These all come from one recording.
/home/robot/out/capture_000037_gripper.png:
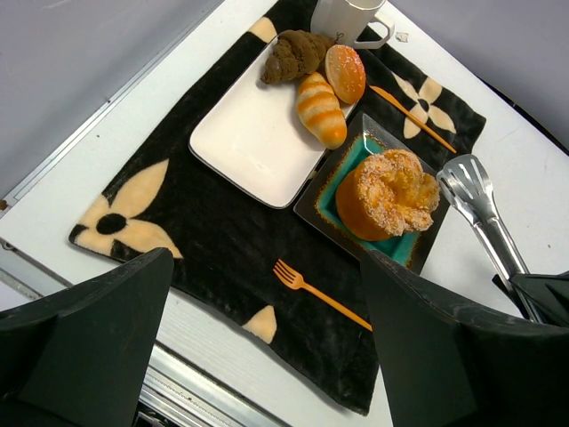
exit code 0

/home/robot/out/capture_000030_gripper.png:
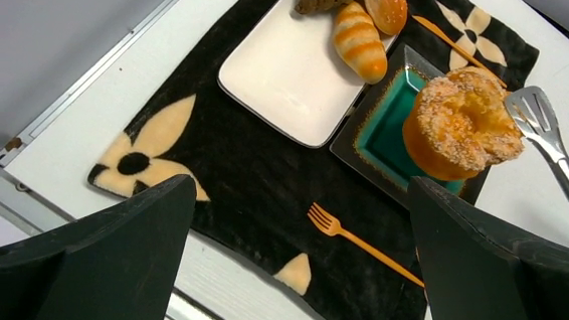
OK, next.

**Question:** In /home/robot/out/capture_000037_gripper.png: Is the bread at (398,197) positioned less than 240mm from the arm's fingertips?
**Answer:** no

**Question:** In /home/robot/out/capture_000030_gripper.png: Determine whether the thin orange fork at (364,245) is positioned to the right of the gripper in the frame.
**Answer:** yes

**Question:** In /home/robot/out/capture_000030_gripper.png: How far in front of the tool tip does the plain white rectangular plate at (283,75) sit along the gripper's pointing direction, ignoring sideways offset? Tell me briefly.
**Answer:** 295mm along the approach axis.

